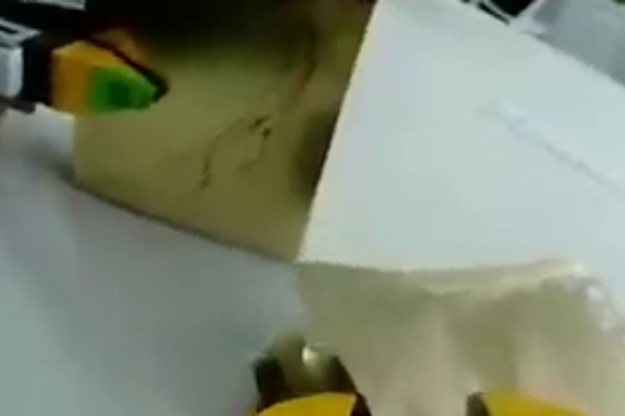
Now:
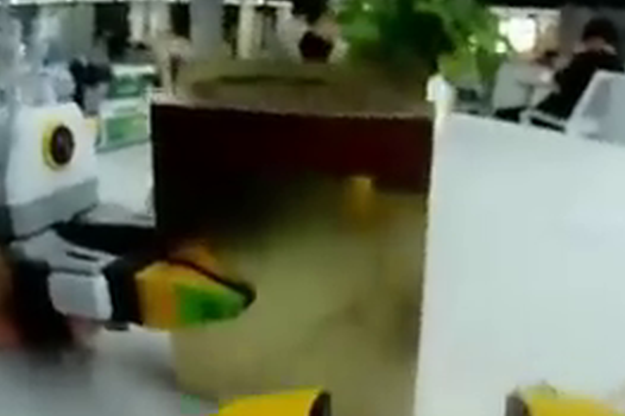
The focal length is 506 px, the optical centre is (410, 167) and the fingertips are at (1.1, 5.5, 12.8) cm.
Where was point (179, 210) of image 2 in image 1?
out of view
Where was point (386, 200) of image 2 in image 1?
[325, 18]
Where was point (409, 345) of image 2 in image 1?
[310, 180]
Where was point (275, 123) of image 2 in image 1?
out of view
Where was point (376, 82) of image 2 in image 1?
out of view
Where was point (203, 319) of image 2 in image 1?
[110, 106]
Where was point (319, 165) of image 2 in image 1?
out of view
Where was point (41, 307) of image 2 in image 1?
out of view
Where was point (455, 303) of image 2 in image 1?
[365, 151]
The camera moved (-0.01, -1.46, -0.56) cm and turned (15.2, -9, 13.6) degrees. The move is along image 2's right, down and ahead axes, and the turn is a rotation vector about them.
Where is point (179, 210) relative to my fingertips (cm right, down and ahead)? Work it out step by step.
In image 1: out of view, so can't triangulate
Depth by eye ≈ 20.8 cm
Right of the camera ≈ -10.3 cm
Down from the camera ≈ 1.9 cm
Offset = (right, down, depth) - fingertips = (-10.3, 1.9, 20.8) - (1.1, 5.5, 12.8) = (-11.4, -3.6, 8.0) cm
Between the fingers? no
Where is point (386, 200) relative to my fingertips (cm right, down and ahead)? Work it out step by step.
In image 1: (325, 18)
Lens distortion: too large to triangulate
Depth by eye ≈ 19.8 cm
Right of the camera = (x - centre x) · depth / focal length = (386 - 410) · 19.8 / 506 = -0.9 cm
Down from the camera = (y - centre y) · depth / focal length = (200 - 167) · 19.8 / 506 = 1.3 cm
Offset = (right, down, depth) - fingertips = (-0.9, 1.3, 19.8) - (1.1, 5.5, 12.8) = (-2.0, -4.2, 7.0) cm
Between the fingers? no
